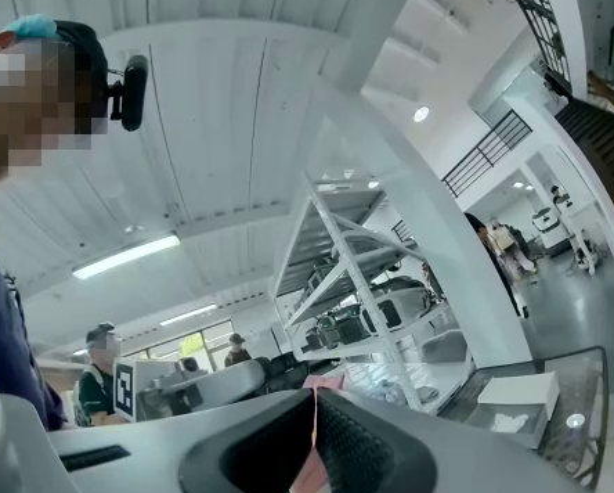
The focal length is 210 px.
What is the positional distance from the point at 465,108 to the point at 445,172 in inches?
71.34

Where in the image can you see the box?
(517, 402)

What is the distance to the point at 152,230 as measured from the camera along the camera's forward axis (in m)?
1.949

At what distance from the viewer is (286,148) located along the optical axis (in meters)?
1.880

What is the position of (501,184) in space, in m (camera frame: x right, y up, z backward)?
(4.633, 1.683, -3.922)

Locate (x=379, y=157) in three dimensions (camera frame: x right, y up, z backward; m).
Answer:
(0.394, 0.504, -1.105)

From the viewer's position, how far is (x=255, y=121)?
1523mm

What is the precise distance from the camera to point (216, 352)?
164.09 inches

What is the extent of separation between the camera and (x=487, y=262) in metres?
0.830

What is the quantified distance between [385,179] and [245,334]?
444.1 cm

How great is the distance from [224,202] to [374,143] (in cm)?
158.7

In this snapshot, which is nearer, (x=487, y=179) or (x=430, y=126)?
(x=487, y=179)

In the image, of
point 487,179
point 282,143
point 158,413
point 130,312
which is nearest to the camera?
point 158,413

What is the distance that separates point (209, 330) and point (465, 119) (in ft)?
27.110

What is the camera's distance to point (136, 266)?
2.234m

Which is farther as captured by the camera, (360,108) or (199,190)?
(199,190)

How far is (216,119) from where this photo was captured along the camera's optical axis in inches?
54.51

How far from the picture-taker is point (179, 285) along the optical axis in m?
3.052

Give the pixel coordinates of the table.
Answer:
[582,438]
